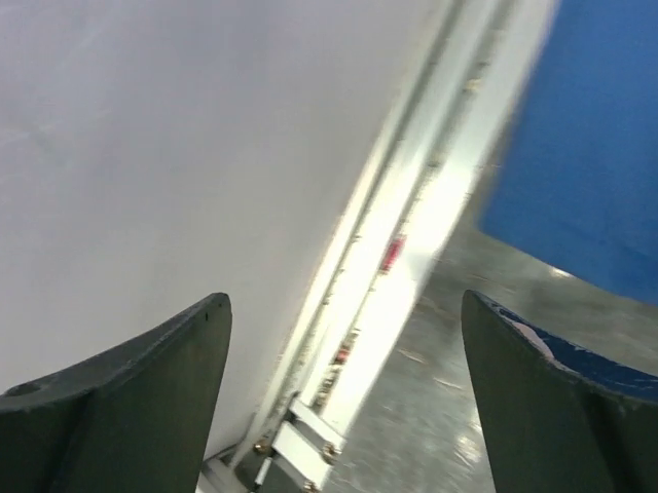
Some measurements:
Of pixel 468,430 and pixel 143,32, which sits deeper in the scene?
pixel 468,430
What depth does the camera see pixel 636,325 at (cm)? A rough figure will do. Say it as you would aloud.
sixteen centimetres
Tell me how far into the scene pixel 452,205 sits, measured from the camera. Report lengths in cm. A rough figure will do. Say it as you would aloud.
twenty-one centimetres
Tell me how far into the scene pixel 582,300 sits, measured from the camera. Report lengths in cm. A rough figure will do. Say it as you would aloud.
seventeen centimetres
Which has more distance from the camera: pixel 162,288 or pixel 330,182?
pixel 330,182
